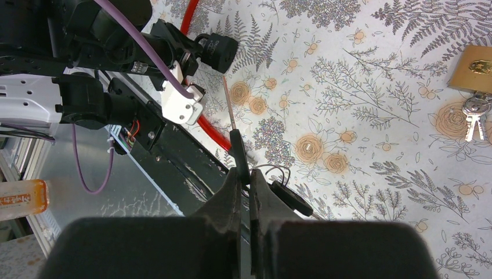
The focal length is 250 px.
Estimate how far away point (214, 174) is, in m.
0.434
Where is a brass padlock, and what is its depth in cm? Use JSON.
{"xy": [470, 81], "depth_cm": 26.1}
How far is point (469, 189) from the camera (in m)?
0.271
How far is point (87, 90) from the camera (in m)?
0.422
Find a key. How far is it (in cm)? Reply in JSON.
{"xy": [477, 107], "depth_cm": 26.7}
